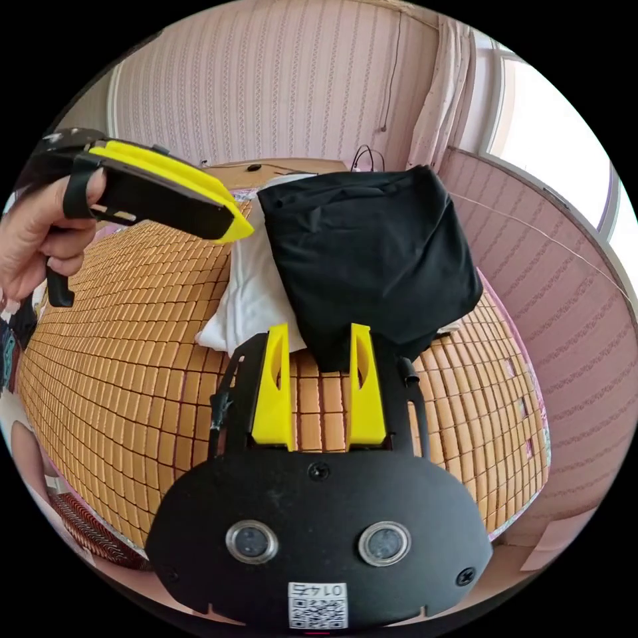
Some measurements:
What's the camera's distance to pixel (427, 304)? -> 19.1 cm.
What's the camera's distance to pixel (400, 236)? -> 19.0 cm.
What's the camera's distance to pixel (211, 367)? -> 20.2 cm.
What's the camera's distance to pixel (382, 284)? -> 18.2 cm.
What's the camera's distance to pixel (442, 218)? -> 19.3 cm.
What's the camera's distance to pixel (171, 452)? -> 13.9 cm.
